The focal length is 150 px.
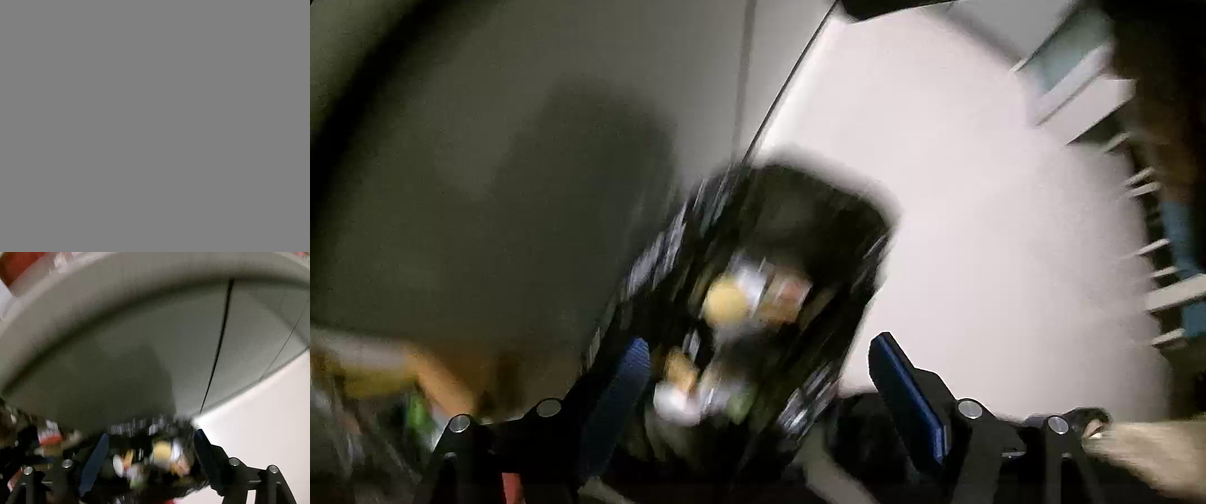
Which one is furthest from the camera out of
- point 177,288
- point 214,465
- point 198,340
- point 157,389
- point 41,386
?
point 157,389

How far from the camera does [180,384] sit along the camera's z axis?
0.303 meters

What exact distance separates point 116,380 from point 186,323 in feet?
0.395

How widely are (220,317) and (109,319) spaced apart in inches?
5.56

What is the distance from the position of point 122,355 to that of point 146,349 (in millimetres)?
30

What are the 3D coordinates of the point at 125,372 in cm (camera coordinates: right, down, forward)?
(-4.0, -0.8, 20.0)

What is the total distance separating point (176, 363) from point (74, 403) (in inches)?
6.89

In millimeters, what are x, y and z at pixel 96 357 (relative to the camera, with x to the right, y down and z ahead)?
(-66, -25, 156)

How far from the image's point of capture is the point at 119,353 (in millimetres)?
166

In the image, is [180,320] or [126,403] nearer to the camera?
[180,320]

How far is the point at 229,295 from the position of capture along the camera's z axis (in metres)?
0.145

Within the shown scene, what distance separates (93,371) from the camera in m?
0.172

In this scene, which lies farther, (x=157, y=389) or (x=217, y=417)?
(x=217, y=417)

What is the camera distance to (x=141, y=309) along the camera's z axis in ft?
0.425

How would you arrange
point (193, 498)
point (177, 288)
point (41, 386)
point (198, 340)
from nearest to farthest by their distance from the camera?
1. point (177, 288)
2. point (41, 386)
3. point (198, 340)
4. point (193, 498)

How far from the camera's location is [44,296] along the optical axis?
78mm

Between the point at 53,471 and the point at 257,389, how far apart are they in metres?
0.906

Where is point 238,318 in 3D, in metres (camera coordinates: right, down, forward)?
(0.127, -0.095, 0.188)

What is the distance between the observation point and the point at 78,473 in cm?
6.5

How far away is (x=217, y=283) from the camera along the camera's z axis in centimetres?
12.7

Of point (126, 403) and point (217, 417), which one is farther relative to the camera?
point (217, 417)

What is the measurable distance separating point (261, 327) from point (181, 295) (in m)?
0.210

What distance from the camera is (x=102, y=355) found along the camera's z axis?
159mm
